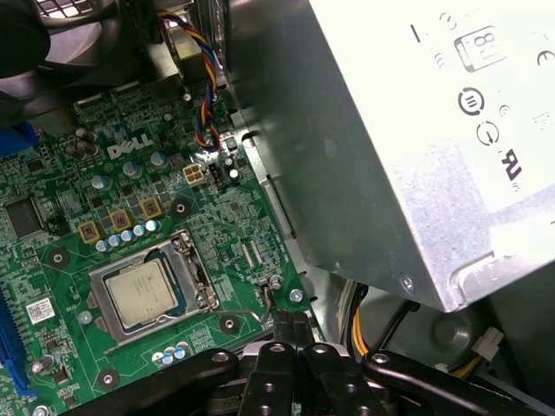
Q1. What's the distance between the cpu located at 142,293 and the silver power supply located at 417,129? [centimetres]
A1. 17.5 cm

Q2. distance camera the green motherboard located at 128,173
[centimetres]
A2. 20.1 cm

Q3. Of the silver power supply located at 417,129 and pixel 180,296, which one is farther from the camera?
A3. Pixel 180,296

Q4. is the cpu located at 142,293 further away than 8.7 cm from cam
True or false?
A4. True

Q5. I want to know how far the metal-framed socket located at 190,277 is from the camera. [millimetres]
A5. 206 mm

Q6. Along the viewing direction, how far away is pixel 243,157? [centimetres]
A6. 21.9 cm

